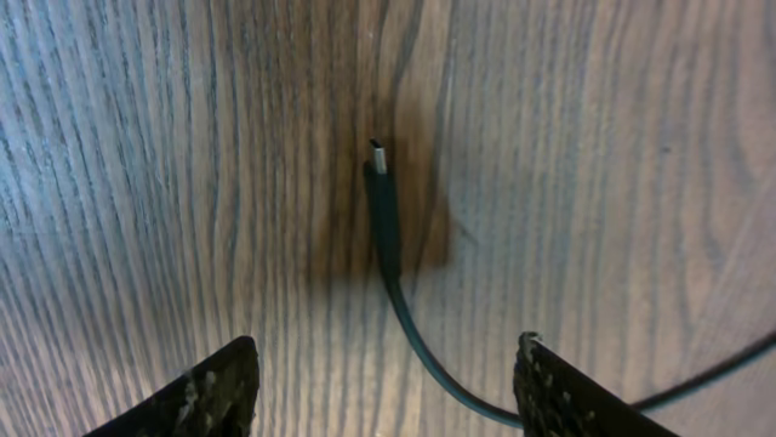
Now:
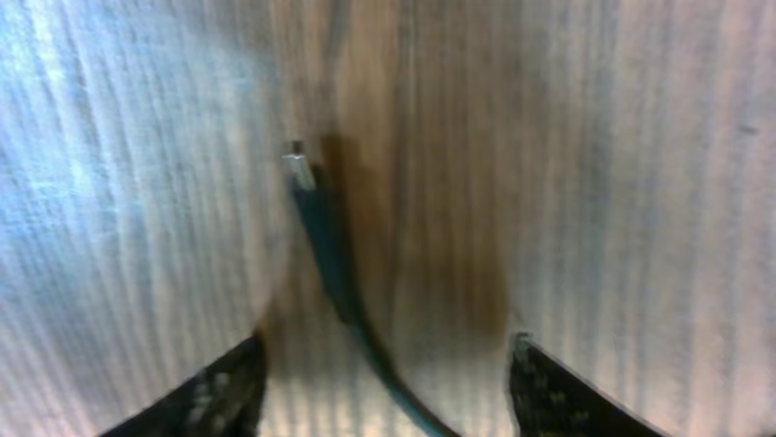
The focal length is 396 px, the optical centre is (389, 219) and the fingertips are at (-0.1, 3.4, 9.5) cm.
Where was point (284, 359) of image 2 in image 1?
[329, 313]
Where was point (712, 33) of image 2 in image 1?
[643, 83]
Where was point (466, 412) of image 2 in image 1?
[464, 361]
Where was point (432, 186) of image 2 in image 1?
[455, 180]
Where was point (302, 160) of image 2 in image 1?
[381, 152]
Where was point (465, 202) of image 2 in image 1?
[476, 189]
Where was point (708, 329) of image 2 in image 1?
[640, 296]
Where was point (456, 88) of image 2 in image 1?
[477, 108]
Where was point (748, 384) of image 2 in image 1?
[666, 341]
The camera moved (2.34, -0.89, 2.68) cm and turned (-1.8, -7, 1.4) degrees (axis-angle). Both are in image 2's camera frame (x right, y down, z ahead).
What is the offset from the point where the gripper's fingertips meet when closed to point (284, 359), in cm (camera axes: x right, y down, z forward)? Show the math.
Match in image 1: (329, 313)
Lens distortion: small
Without the rotation = (329, 313) rotated by (1.8, 7, -1.4) degrees = (380, 300)
Parallax in x = 380 - 284 = 96 px
Pixels from centre = 380 - 389 = -9 px
Depth = (focal length * move right - pixels from centre * move ahead) / parallax = (396 * 2.34 - (-9) * 2.68) / 96 = (926.64 - (-24.12)) / 96 = 950.76 / 96 = 9.9 cm
Right of the camera = (x - centre x) * depth / focal length = (284 - 389) * 9.9 / 396 = -2.6 cm
Down from the camera = (y - centre y) * depth / focal length = (359 - 219) * 9.9 / 396 = 3.5 cm
From the fingertips = (right, down, depth) - fingertips = (-2.6, 3.5, 9.9) - (-0.1, 3.4, 9.5) = (-2.5, 0.1, 0.4) cm
If I closed now, would that point be between the fingertips? maybe
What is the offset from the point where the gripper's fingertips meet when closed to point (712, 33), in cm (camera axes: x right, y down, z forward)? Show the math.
Match in image 1: (643, 83)
Lens distortion: small
Without the rotation = (643, 83) rotated by (1.8, 7, -1.4) degrees = (717, 48)
Parallax in y = 48 - 33 = 15 px
Pixels from centre = 48 - 219 = -171 px
Depth = (focal length * move down - pixels from centre * move ahead) / parallax = (396 * (-0.89) - (-171) * 2.68) / 15 = (-352.44 - (-458.28)) / 15 = 105.84 / 15 = 7.1 cm
Right of the camera ≈ 5.9 cm
Down from the camera ≈ -3.4 cm
From the fingertips = (right, down, depth) - fingertips = (5.9, -3.4, 7.1) - (-0.1, 3.4, 9.5) = (6.0, -6.8, -2.4) cm
If I closed now, would that point be between the fingertips? no
